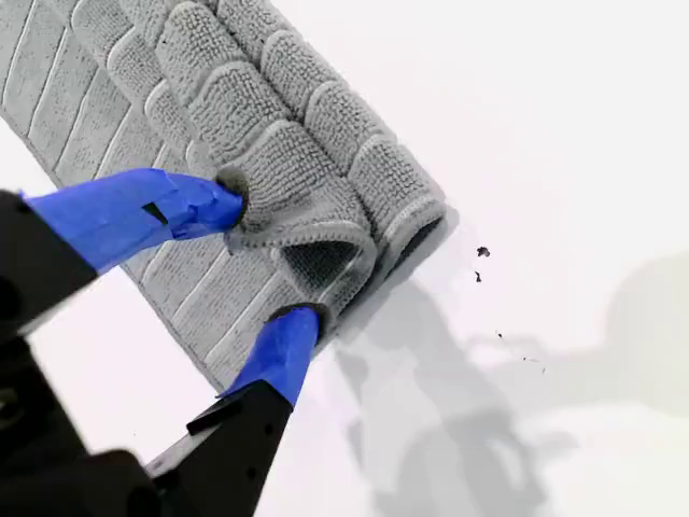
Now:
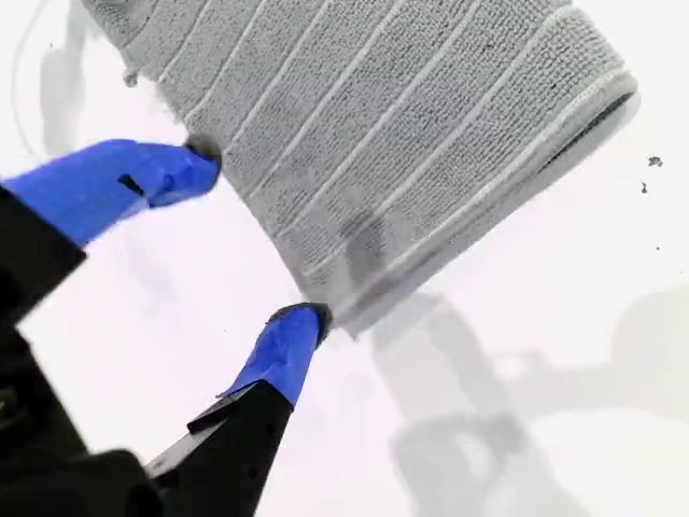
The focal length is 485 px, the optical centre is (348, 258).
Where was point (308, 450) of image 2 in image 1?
out of view
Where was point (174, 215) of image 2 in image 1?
[88, 316]
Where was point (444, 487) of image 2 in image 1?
out of view
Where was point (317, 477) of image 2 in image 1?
out of view
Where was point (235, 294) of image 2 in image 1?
[150, 393]
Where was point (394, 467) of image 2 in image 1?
out of view
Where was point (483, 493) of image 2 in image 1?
out of view
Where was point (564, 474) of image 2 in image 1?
out of view
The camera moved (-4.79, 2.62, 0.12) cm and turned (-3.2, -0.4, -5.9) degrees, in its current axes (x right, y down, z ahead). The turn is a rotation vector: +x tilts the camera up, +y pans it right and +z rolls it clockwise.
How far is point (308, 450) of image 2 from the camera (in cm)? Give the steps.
Match in image 1: out of view, so can't triangulate
Depth by eye ≈ 24.5 cm
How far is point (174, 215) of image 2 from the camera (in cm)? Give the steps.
Match in image 1: (88, 316)
Lens distortion: small
Corrected for the turn = (88, 316) rotated by (3.2, 0.4, 5.9) degrees = (90, 262)
Parallax in x = 90 - 174 = -84 px
Pixels from centre = 90 - 348 = -258 px
Depth = (focal length * move right - pixels from centre * move ahead) / parallax = (485 * (-4.79) - (-258) * 0.12) / (-84) = (-2323.15 - (-30.96)) / (-84) = -2292.19 / (-84) = 27.3 cm
